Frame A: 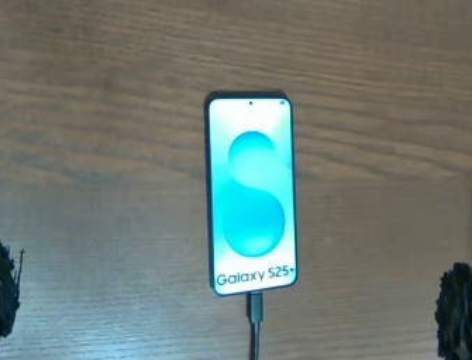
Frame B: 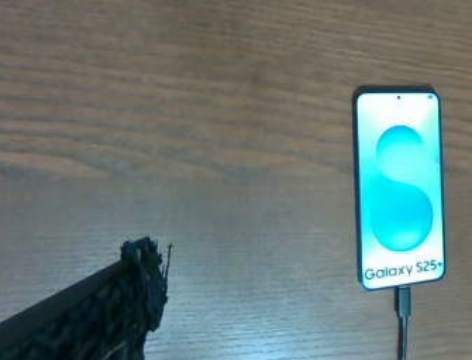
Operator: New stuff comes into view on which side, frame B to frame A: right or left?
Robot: right
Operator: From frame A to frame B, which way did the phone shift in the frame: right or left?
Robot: right
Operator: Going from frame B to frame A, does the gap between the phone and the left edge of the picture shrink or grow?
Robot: shrink
